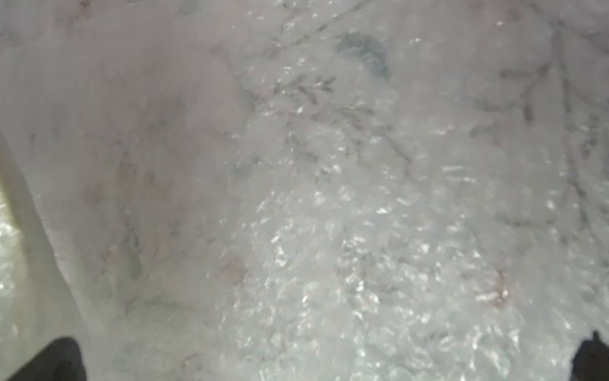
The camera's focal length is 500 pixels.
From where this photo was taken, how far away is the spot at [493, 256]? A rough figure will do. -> 15 centimetres
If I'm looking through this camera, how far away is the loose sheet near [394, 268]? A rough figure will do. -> 17 centimetres
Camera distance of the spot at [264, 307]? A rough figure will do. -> 20 centimetres
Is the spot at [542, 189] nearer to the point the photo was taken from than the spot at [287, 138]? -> yes
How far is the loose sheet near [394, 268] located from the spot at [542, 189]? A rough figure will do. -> 5 centimetres
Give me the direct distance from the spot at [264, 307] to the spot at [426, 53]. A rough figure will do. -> 11 centimetres
